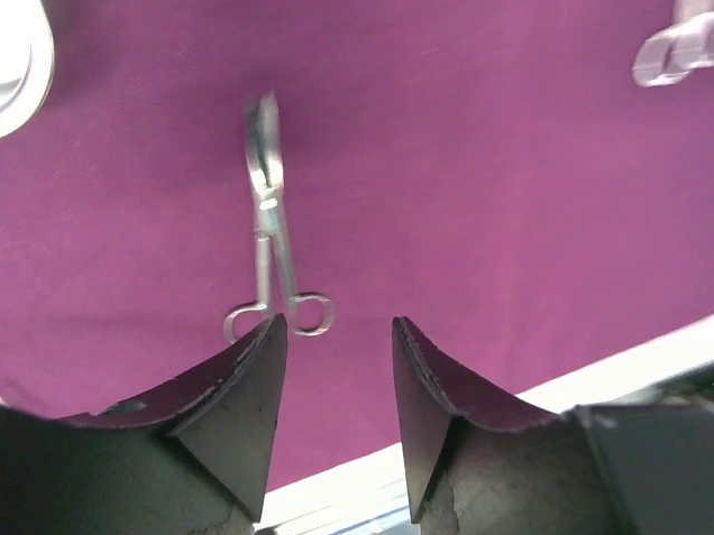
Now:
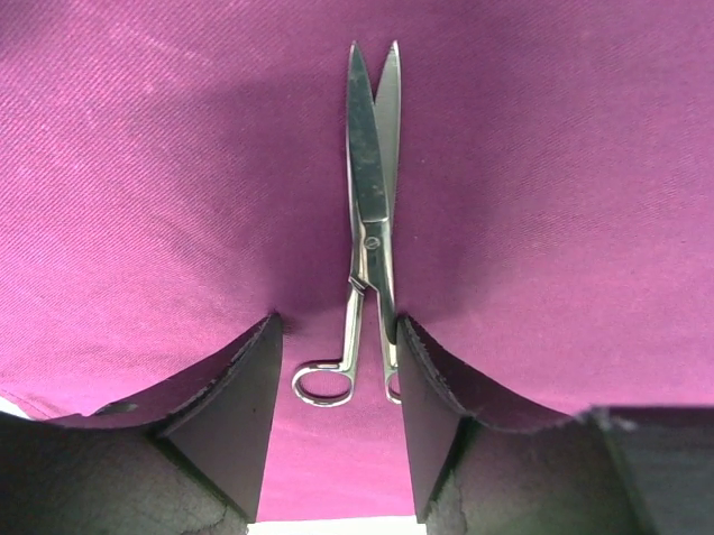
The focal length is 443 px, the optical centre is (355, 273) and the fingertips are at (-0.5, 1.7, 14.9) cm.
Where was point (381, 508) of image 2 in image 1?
[305, 467]
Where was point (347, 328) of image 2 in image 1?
[258, 271]
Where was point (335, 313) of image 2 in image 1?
[250, 261]
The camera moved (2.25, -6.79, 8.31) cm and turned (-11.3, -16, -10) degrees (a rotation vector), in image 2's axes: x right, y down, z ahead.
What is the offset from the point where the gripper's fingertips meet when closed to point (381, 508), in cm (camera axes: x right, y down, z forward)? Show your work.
Match in image 1: (305, 467)
Lens distortion: small
Corrected for the turn = (305, 467) rotated by (11.3, 16, 10) degrees = (405, 370)
Shift in y = 370 - 508 = -138 px
Pixels from centre = 370 - 273 = 97 px
Depth = (focal length × move down - pixels from centre × move ahead) / shift = (443 × (-6.79) - 97 × 8.31) / (-138) = (-3007.97 - 806.07) / (-138) = -3814.04 / (-138) = 27.6 cm
Right of the camera ≈ 1.6 cm
Down from the camera ≈ 14.8 cm
Offset = (right, down, depth) - fingertips = (1.6, 14.8, 27.6) - (-0.5, 1.7, 14.9) = (2.1, 13.1, 12.7) cm
Between the fingers? no
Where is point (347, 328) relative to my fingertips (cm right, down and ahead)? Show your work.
Match in image 1: (258, 271)
Lens distortion: small
Corrected for the turn = (258, 271) rotated by (11.3, 16, 10) degrees = (392, 177)
Shift in y = 177 - 328 = -151 px
Pixels from centre = 177 - 273 = -96 px
Depth = (focal length × move down - pixels from centre × move ahead) / shift = (443 × (-6.79) - (-96) × 8.31) / (-151) = (-3007.97 - (-797.76)) / (-151) = -2210.21 / (-151) = 14.6 cm
Right of the camera = (x - centre x) × depth / focal length = (347 - 355) × 14.6 / 443 = -0.3 cm
Down from the camera = (y - centre y) × depth / focal length = (328 - 273) × 14.6 / 443 = 1.8 cm
Offset = (right, down, depth) - fingertips = (-0.3, 1.8, 14.6) - (-0.5, 1.7, 14.9) = (0.2, 0.1, -0.3) cm
Between the fingers? yes
